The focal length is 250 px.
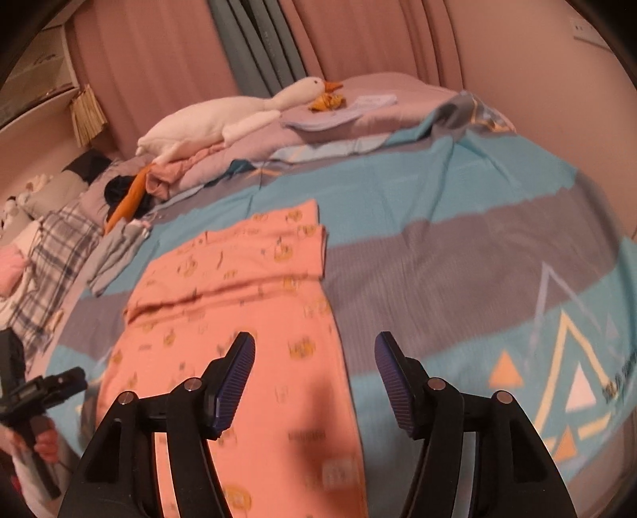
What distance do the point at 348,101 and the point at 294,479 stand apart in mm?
968

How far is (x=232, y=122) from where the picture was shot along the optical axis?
2.368 ft

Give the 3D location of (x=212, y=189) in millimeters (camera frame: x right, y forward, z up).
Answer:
(-277, 576, 221)

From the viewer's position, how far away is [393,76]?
854 millimetres

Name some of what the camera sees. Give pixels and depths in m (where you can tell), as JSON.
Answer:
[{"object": "long white plush goose", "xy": [239, 116], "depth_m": 0.732}, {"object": "plaid cloth", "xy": [60, 247]}]

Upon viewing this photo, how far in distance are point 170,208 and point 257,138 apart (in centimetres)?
33.9

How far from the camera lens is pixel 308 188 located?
1.402 feet

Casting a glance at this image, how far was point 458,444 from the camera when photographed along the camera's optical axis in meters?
0.05

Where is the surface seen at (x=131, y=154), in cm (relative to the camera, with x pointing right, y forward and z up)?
(-134.3, 124.3, 86.8)

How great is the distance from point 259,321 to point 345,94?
95.9 centimetres

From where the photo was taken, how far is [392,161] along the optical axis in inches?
16.34

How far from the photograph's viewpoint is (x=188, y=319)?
28.7 centimetres

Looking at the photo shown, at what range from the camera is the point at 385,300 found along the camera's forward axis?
22.6cm

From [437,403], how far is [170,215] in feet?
2.40

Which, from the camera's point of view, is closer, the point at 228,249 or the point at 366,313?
the point at 366,313

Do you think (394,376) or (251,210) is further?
(251,210)

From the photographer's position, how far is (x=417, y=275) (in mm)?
235

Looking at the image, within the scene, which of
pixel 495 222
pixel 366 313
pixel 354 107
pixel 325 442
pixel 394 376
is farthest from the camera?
pixel 354 107
